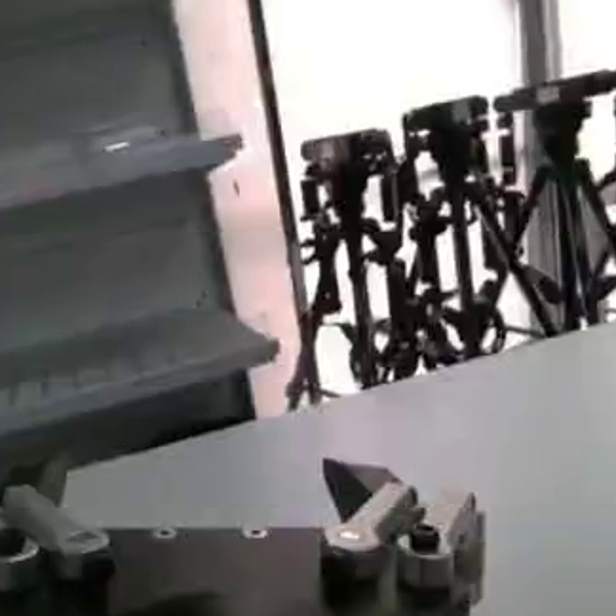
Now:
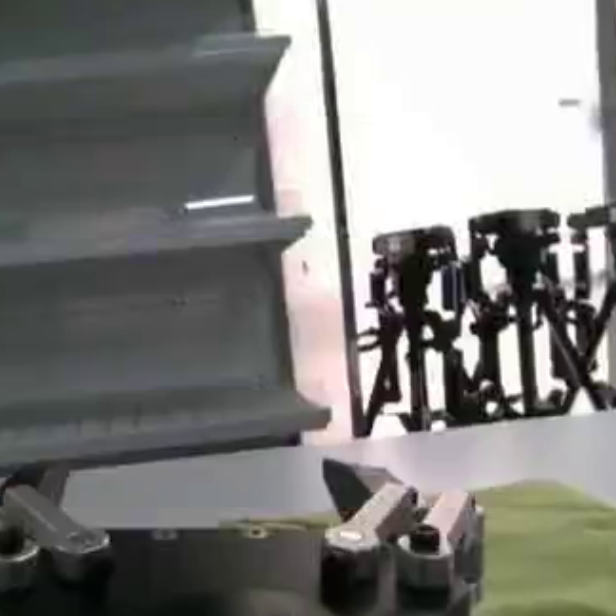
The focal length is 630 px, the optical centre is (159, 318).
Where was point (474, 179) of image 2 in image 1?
[396, 65]
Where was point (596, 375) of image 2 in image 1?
[523, 259]
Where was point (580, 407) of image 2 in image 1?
[510, 296]
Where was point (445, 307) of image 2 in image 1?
[385, 217]
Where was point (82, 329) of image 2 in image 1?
[1, 279]
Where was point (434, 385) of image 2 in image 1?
[376, 295]
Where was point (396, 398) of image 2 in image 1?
[337, 307]
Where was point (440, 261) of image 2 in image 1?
[376, 167]
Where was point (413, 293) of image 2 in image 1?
[350, 202]
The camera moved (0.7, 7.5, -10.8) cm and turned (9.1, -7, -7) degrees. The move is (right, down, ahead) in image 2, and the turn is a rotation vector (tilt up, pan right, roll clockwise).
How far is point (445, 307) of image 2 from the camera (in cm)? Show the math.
In image 1: (385, 217)
Lens distortion: small
With the camera's turn undone = (385, 217) rotated by (-9.1, 7, 7) degrees = (479, 349)
Parallax in y = 349 − 307 = 42 px
Pixels from centre = 349 − 318 = 31 px
Depth = (focal length × move down − pixels from centre × move ahead) ÷ parallax = (630 × 7.5 − 31 × (-10.8)) ÷ 42 = (4725 − (-334.8)) ÷ 42 = 5059.8 ÷ 42 = 120.5 cm
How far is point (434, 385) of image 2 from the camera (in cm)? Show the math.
In image 1: (376, 295)
Lens distortion: small
With the camera's turn undone = (376, 295) rotated by (-9.1, 7, 7) degrees = (464, 430)
Parallax in y = 430 − 385 = 45 px
Pixels from centre = 430 − 318 = 112 px
Depth = (focal length × move down − pixels from centre × move ahead) ÷ parallax = (630 × 7.5 − 112 × (-10.8)) ÷ 45 = (4725 − (-1209.6)) ÷ 45 = 5934.6 ÷ 45 = 131.9 cm
